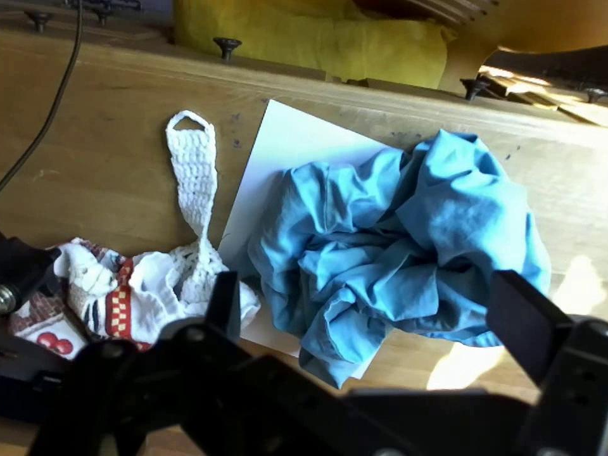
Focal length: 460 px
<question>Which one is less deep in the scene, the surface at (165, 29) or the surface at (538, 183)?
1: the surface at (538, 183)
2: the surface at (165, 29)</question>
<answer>1</answer>
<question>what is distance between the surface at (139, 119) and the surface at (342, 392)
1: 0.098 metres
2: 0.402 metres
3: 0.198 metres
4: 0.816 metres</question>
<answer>2</answer>
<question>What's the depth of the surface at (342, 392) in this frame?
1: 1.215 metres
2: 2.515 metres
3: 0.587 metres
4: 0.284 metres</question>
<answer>3</answer>
